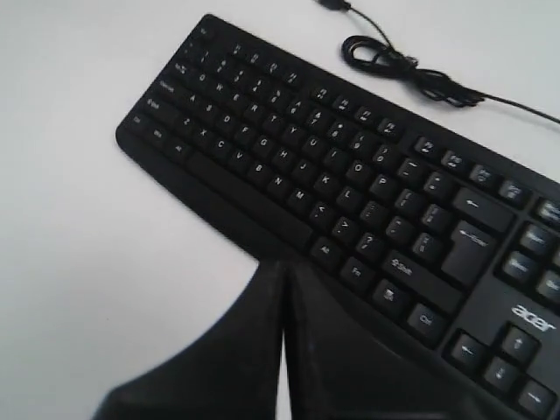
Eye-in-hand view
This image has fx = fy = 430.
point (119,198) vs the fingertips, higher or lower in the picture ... Higher.
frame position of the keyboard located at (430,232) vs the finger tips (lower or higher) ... Higher.
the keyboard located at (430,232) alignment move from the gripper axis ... Right: 0.09 metres / down: 0.05 metres.
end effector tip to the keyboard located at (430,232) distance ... 0.18 metres.
